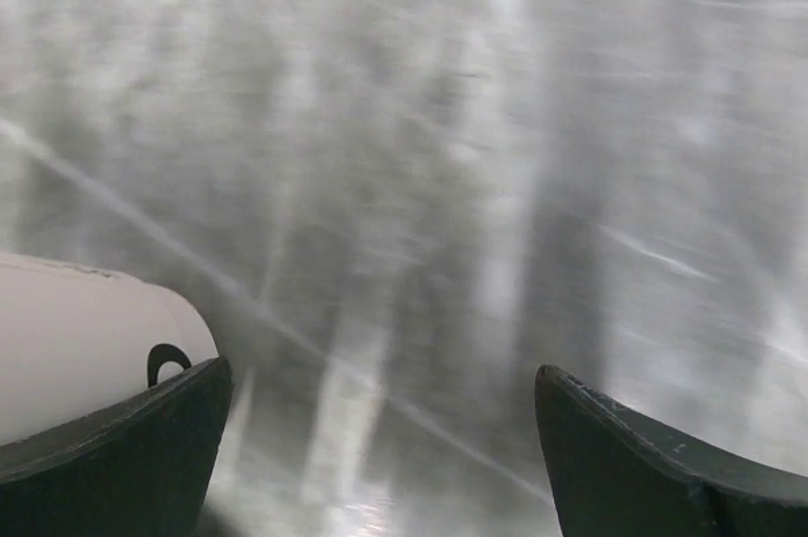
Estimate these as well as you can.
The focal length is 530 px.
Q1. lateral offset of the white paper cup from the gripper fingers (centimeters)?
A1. 6.3 cm to the left

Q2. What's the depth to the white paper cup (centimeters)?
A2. 11.0 cm

